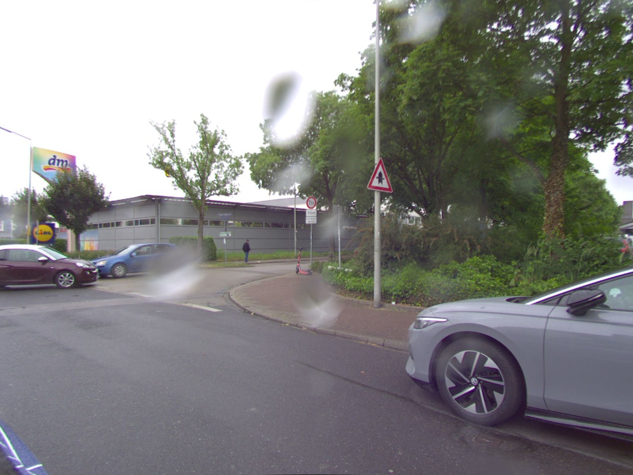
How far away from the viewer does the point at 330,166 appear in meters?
13.8

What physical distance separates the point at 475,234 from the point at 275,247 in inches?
1271

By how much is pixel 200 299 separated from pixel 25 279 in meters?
6.27

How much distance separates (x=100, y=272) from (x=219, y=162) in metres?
12.2

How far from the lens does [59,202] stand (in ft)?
85.8

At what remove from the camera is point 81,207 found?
26817 mm

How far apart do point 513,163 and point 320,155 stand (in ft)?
22.4

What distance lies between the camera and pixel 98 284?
49.0 feet

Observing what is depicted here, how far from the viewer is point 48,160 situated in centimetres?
2940

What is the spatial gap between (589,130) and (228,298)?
34.7 feet

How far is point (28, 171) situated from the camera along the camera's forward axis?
86.3 feet

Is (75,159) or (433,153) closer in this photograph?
(433,153)

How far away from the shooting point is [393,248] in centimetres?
1076

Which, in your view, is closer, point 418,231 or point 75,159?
point 418,231

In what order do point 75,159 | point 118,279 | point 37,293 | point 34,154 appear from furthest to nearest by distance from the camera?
point 75,159
point 34,154
point 118,279
point 37,293

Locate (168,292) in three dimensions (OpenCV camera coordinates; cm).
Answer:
(-459, 167, 1225)

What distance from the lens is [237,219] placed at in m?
37.5

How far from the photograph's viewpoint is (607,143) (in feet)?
35.9

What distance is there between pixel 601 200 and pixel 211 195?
21.3m

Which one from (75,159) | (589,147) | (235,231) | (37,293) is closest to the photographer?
(589,147)

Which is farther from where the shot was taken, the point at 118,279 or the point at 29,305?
the point at 118,279

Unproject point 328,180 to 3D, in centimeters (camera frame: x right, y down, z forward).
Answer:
(62, -272, 1936)

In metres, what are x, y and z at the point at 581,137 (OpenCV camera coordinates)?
(6.64, -2.43, 9.88)
